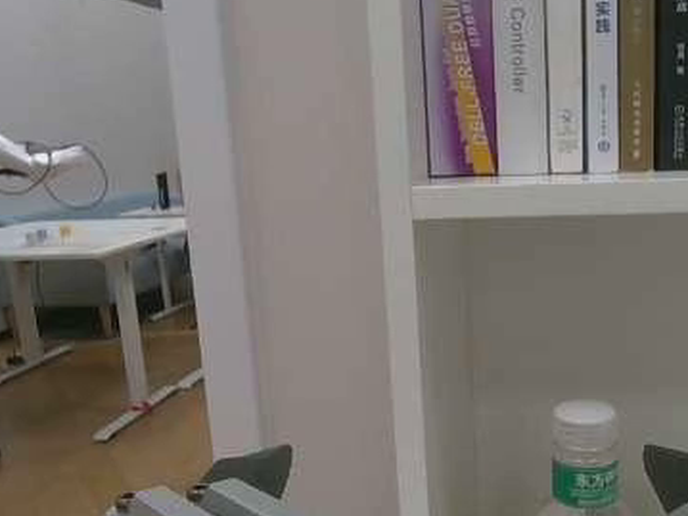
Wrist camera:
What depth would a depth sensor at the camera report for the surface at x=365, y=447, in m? 0.73 m.
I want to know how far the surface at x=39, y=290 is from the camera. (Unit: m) 4.41 m.
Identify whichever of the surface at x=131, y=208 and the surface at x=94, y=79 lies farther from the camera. The surface at x=94, y=79.
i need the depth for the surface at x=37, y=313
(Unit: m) 4.49 m.
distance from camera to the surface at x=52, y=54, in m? 4.78 m.
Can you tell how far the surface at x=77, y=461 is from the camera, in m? 2.77 m.
